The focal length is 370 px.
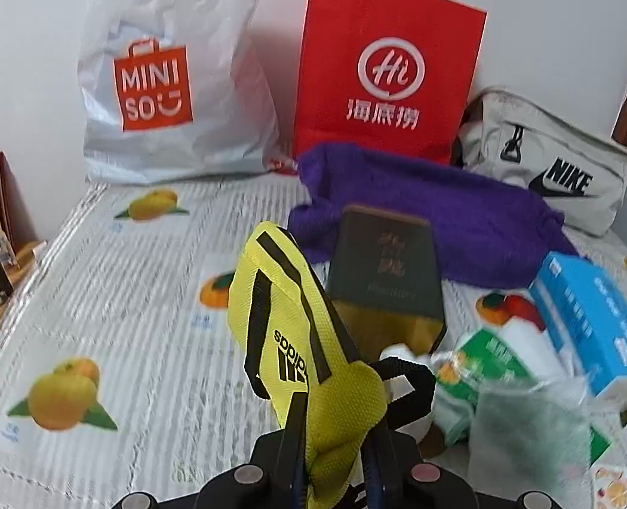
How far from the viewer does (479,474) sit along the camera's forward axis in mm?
171

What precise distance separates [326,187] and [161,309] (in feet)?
0.752

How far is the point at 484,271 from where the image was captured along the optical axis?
33.0 cm

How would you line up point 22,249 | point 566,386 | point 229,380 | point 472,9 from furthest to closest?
point 22,249 > point 472,9 > point 229,380 > point 566,386

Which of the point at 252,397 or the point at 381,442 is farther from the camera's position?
the point at 252,397

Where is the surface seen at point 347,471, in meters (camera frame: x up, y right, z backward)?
(-0.057, 0.008, -0.084)

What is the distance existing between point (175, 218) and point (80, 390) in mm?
211

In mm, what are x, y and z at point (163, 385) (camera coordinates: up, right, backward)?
(-84, -101, -219)

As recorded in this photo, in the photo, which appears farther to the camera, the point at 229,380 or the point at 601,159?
the point at 601,159

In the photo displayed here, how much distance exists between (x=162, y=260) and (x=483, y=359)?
0.912 ft

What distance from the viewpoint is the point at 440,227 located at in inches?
16.22

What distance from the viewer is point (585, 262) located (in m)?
0.305

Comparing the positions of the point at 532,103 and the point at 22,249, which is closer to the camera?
the point at 532,103

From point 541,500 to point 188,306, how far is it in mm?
270

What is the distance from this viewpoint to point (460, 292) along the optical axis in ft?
1.079

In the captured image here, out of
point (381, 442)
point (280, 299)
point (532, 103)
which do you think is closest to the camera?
point (381, 442)

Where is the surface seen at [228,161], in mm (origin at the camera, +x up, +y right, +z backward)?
(113, -101, -423)

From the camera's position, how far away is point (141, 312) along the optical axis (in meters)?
0.267

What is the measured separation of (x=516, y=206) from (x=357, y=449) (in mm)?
508

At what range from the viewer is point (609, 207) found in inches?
19.04

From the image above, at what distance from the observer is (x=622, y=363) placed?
0.667 ft

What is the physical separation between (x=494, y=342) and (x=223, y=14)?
38.3 centimetres

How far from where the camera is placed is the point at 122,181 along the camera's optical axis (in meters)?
0.421
